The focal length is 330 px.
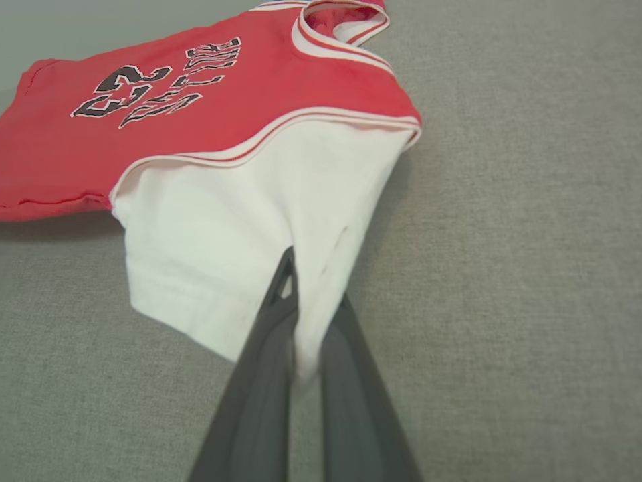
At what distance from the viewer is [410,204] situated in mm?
180

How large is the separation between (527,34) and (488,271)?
0.189 meters

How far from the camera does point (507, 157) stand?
18.4 centimetres

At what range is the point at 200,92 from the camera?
0.239 m

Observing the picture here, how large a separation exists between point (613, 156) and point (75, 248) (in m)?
0.331

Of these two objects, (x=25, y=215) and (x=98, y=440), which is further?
(x=25, y=215)

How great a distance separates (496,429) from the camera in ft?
0.434

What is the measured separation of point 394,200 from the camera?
183mm

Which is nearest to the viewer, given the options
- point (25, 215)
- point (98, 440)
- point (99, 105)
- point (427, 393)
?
point (427, 393)

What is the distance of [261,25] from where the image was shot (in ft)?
0.908

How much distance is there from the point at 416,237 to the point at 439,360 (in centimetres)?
6.0

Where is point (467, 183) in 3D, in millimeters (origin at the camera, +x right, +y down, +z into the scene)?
(80, -32, 180)

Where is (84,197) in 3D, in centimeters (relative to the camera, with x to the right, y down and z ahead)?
(-14.1, -2.6, 18.8)

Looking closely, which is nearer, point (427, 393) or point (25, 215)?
point (427, 393)

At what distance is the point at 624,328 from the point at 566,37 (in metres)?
0.200

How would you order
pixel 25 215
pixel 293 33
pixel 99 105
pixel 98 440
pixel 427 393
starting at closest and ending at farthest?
pixel 427 393 < pixel 98 440 < pixel 25 215 < pixel 293 33 < pixel 99 105

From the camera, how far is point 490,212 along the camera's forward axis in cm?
17.1

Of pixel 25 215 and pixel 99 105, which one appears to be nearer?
pixel 25 215

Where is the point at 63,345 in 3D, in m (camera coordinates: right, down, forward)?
(-0.154, 0.063, 0.187)

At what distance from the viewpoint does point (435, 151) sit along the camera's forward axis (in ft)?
0.636

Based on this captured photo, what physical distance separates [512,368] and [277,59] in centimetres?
24.0

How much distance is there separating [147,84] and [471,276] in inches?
11.45

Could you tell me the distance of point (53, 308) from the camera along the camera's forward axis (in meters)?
0.199
